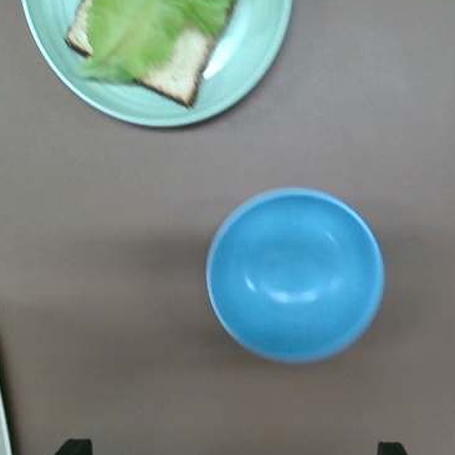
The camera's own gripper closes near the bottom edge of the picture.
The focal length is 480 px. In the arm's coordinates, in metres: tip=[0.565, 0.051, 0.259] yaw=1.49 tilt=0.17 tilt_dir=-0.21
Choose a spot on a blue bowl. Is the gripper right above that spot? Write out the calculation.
Blue bowl: at (295, 271)
Spot straight below the gripper: (260, 270)
Offset right in the picture ≈ 0.029 m
Offset up in the picture ≈ -0.003 m
Picture right, in the arm's axes = (cos(yaw), sin(yaw)) = (cos(1.49), sin(1.49)) = (0.081, 0.997)
Picture up, in the arm's axes = (-sin(yaw), cos(yaw)) = (-0.997, 0.081)
Move = offset right × picture right + offset up × picture up = 0.029 × (0.081, 0.997) + (-0.003) × (-0.997, 0.081) = (0.005, 0.029) m
Target = tip + move = (0.565, 0.051) + (0.005, 0.029) = (0.570, 0.080) m
Distance to move = √(0.005² + 0.029²) = 0.029 m
Lined up (within 0.02 m)? 0.029 ≥ 0.02, so no
